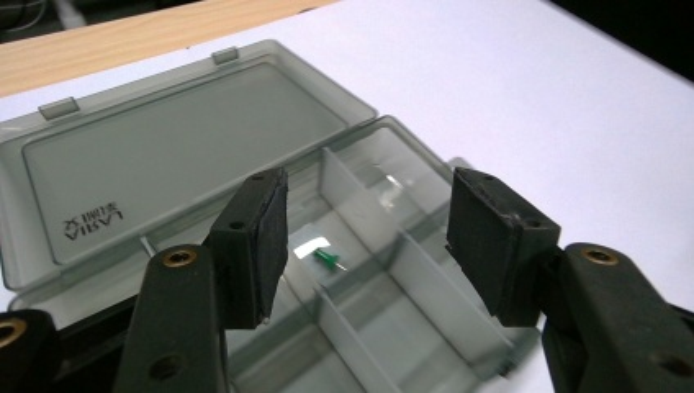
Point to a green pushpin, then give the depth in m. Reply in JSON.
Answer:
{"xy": [328, 261], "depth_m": 0.196}

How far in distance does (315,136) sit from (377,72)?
0.321ft

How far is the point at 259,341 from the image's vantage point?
0.168 m

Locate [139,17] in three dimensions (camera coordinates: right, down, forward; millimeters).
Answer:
(-189, -164, 321)

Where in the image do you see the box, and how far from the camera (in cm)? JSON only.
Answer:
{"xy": [164, 154], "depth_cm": 21.9}

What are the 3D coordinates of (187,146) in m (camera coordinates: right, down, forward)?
(-0.102, -0.032, 0.225)

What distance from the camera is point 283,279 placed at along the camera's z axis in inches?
7.39

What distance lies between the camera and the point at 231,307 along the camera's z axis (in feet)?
0.254

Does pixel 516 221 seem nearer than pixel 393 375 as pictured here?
Yes

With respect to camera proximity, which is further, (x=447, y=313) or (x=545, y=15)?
(x=545, y=15)

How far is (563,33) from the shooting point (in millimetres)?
383

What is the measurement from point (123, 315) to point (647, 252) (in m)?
0.289

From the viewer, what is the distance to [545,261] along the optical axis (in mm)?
76

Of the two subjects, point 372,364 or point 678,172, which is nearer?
point 372,364

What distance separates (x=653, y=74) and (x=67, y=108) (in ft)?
1.680

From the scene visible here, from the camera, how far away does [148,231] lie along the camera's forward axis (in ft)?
0.500

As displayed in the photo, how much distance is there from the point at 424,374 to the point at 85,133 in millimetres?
243

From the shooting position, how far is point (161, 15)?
1.070 feet

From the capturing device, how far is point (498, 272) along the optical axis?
0.080m
